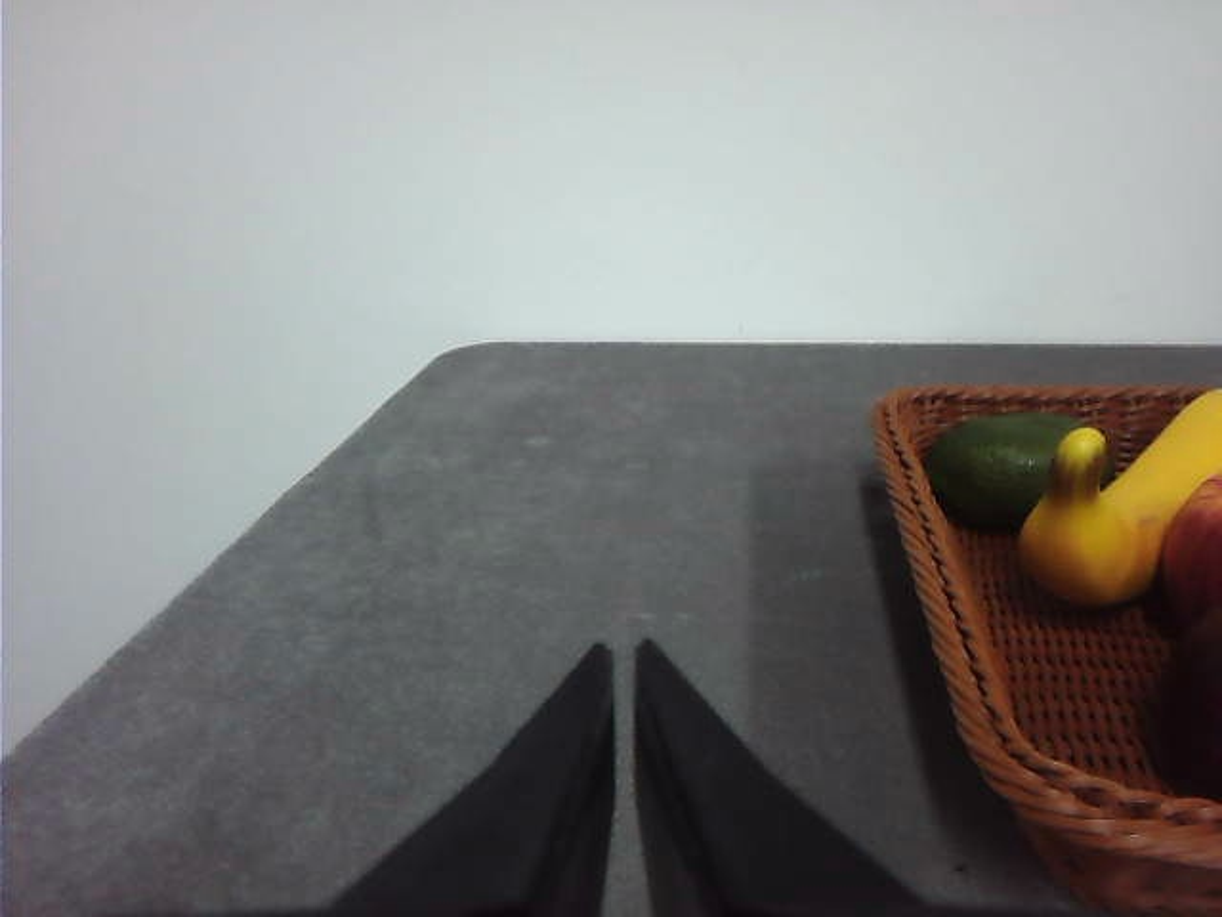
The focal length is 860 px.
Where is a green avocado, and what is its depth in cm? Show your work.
Location: (986, 467)
Endpoints: (956, 521), (1021, 412)
Apparent size = √((1021 − 956)² + (521 − 412)²) = 127 px
Physical size ≈ 6.0 cm
Depth = focal length × physical size / apparent size = 860 × 6.0 / 127 = 40.6 cm
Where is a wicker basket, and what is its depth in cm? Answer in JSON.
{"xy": [1054, 682], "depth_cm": 32.4}
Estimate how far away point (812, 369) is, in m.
0.689
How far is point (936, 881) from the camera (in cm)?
26.3
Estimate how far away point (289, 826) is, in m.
0.291
